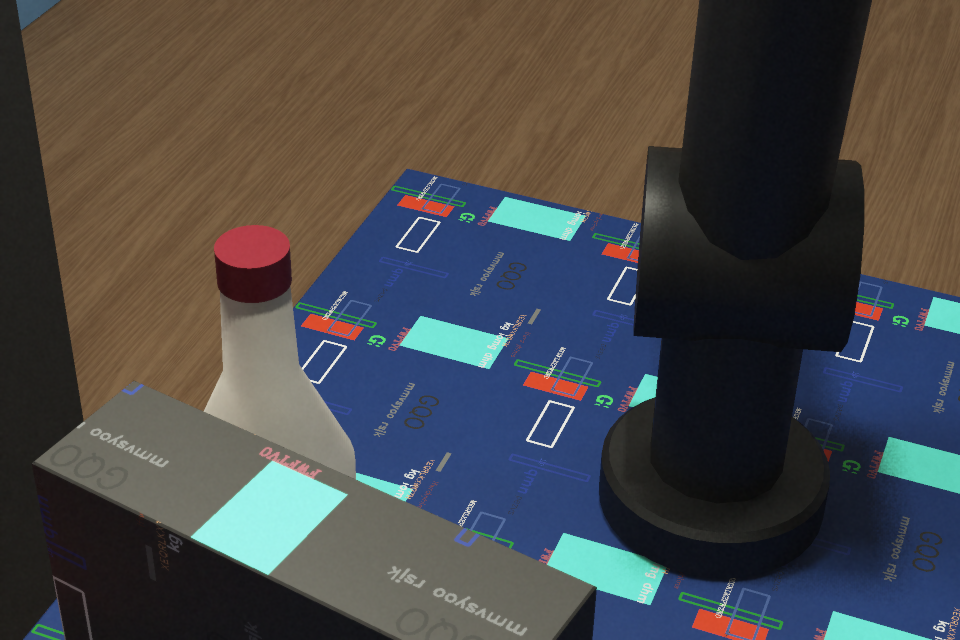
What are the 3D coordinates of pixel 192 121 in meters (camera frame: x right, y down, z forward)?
(-0.424, -0.293, 2.540)

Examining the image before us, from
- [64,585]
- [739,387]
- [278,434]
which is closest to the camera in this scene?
[64,585]

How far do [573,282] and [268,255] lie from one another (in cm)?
52.2

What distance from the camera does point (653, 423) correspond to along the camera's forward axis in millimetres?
977

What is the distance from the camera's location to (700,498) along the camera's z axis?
960mm

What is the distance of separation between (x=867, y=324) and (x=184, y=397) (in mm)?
1082

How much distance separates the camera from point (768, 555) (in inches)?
37.45

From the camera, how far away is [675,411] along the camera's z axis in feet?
3.07

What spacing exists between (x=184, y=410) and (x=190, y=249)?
1677 millimetres

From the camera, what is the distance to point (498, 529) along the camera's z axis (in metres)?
0.99

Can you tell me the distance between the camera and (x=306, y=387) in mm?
726

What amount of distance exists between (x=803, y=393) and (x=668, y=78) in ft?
5.36

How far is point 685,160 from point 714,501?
21.4 centimetres

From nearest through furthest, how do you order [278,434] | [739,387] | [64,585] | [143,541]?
1. [143,541]
2. [64,585]
3. [278,434]
4. [739,387]

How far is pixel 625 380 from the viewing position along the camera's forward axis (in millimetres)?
1097

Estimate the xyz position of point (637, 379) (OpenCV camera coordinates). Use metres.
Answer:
(0.100, 0.038, 1.098)

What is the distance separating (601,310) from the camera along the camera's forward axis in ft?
3.79

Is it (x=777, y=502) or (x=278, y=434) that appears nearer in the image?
(x=278, y=434)

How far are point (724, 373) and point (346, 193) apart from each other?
153.7cm

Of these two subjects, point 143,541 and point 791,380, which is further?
point 791,380

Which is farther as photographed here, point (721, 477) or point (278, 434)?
point (721, 477)

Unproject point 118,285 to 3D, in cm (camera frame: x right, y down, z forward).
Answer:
(-46.5, -4.4, 221.4)

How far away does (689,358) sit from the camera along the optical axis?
910mm
